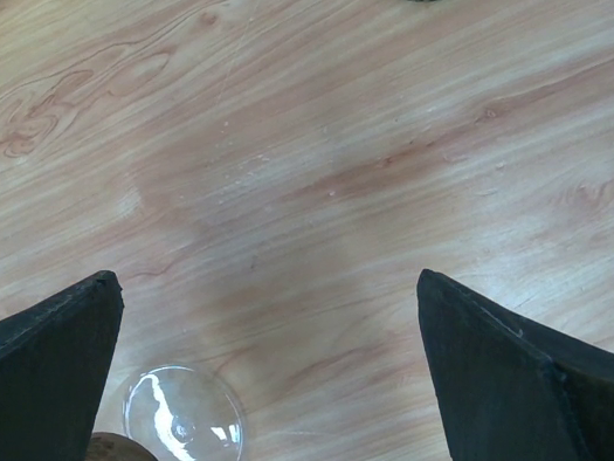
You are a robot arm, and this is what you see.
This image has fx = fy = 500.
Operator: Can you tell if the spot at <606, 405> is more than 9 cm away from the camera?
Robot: no
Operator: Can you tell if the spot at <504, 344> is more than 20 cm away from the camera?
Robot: no
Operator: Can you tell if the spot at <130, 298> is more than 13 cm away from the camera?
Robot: yes
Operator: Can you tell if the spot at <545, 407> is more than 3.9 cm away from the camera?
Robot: yes
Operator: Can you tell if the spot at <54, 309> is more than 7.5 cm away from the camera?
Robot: yes
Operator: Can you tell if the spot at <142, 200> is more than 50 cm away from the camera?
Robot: no
